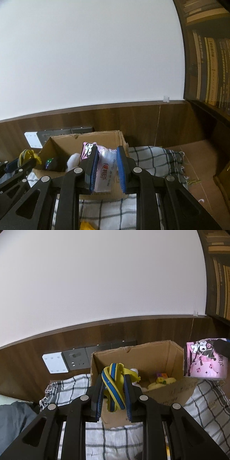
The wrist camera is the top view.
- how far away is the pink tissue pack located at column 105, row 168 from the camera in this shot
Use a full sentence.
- From the viewpoint of this photo, the pink tissue pack located at column 105, row 168 is 4.4 inches away.
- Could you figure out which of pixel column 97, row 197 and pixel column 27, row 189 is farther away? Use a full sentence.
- Given pixel column 97, row 197 and pixel column 27, row 189, the farther one from the lens is pixel column 97, row 197.
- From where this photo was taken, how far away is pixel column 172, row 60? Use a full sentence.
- Looking through the camera, pixel column 172, row 60 is about 13.2 inches away.
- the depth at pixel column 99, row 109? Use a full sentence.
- Pixel column 99, row 109 has a depth from the camera of 14.1 inches.
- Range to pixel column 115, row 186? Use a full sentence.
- Pixel column 115, row 186 appears at a camera distance of 8.1 inches.
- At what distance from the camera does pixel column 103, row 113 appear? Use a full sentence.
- Pixel column 103, row 113 lies at roughly 14.4 inches from the camera.
